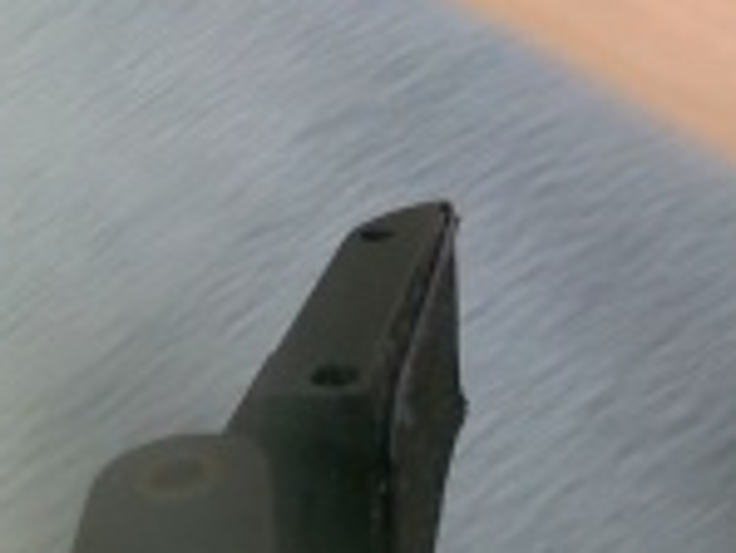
Operator: How far from the camera would you say point 86,249 is, in cm? Leave out the unit.
Robot: 20.9
Operator: Is point 610,175 less than 8 cm away from where the picture was taken? True or false?
Robot: false
Operator: Is it point 545,91 or point 684,333 that's farther from the camera?
Robot: point 545,91
